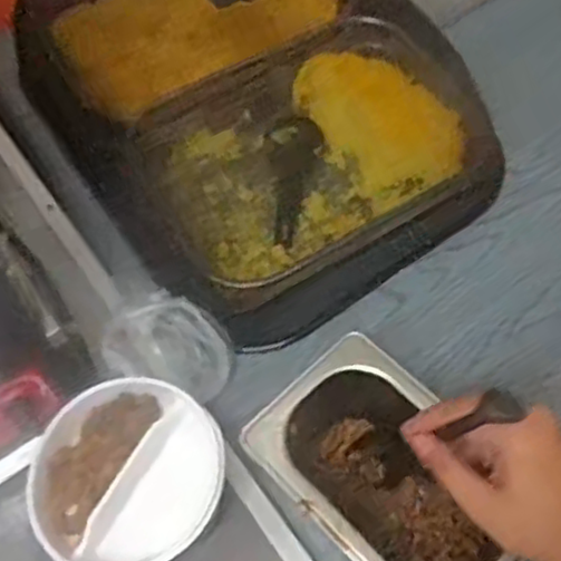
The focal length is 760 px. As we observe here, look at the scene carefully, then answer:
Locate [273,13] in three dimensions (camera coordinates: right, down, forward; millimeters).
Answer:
(-7, -277, 786)

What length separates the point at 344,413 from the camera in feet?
1.861

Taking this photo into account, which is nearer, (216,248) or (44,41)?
(216,248)

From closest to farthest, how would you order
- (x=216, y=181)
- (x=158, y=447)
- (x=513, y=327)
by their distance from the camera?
(x=158, y=447) < (x=513, y=327) < (x=216, y=181)

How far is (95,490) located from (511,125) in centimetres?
60.0

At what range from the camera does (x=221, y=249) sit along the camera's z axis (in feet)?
2.203

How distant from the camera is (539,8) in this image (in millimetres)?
803

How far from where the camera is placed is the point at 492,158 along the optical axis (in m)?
0.681

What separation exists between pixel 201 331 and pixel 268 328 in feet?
0.210

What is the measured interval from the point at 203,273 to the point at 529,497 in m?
0.346

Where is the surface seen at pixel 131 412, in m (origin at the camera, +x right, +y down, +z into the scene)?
(-0.106, 0.094, 0.554)

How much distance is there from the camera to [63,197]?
0.726 m

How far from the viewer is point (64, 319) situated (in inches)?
25.82

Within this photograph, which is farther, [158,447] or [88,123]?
[88,123]

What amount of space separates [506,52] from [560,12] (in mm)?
70

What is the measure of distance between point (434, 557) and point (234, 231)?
0.320 meters

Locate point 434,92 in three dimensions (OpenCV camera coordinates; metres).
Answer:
(0.144, -0.177, 0.699)

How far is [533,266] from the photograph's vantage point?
26.09 inches

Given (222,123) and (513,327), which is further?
(222,123)

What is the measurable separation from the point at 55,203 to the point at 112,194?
2.15 inches

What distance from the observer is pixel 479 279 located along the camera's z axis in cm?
65.2

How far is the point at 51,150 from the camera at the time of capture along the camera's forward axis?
0.753 metres

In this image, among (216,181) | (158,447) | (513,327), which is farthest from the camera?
(216,181)
